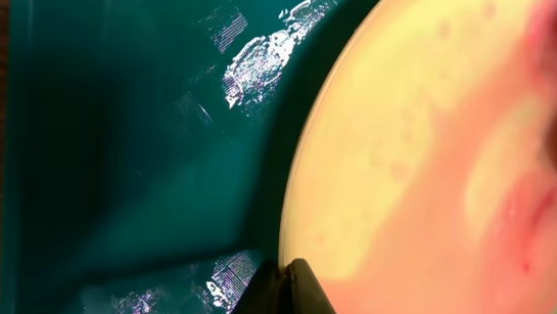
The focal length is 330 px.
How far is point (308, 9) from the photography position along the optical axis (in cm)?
10.0

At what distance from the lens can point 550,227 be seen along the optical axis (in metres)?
0.150

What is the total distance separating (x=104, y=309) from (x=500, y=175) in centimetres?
15.2

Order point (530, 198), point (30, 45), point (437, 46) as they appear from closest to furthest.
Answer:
point (30, 45) → point (437, 46) → point (530, 198)

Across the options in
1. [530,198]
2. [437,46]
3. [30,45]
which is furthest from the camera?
[530,198]

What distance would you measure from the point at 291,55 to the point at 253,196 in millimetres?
45

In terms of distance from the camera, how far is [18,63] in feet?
0.271

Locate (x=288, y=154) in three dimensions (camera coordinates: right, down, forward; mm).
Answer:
(3, -1, 107)

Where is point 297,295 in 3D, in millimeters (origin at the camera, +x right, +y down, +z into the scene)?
(4, 29, 71)

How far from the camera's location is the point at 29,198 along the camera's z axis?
0.291 feet

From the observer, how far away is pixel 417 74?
113mm

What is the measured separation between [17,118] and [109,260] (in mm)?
45

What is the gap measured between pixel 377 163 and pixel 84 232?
94mm

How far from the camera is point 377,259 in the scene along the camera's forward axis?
0.406 feet

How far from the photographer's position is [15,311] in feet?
0.306

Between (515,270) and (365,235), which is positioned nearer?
(365,235)

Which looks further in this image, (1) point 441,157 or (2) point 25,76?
(1) point 441,157

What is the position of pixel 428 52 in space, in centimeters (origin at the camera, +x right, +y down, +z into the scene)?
(5.1, -3.6, 11.2)

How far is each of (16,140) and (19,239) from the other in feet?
0.089

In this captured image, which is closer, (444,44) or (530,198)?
(444,44)

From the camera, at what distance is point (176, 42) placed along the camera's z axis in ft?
0.298

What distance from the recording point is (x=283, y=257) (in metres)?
0.110

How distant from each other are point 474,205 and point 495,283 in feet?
0.139
